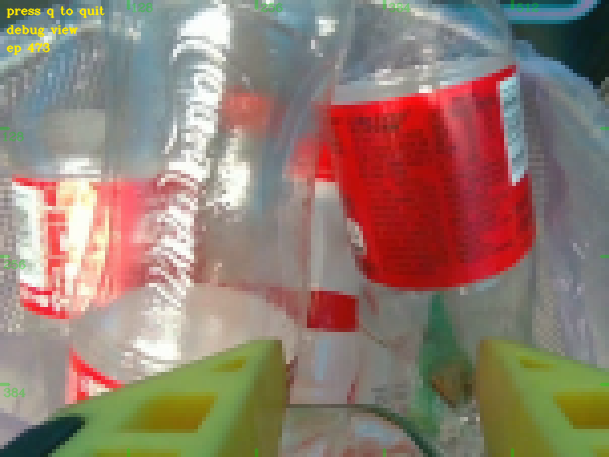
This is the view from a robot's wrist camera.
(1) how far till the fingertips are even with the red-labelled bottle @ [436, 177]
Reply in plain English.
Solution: 66 millimeters in the pointing direction.
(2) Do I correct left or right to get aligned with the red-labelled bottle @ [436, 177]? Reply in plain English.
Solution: The answer is right.
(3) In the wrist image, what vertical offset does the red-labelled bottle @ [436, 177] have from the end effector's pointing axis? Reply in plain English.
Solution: The red-labelled bottle @ [436, 177] is 8 millimeters up.
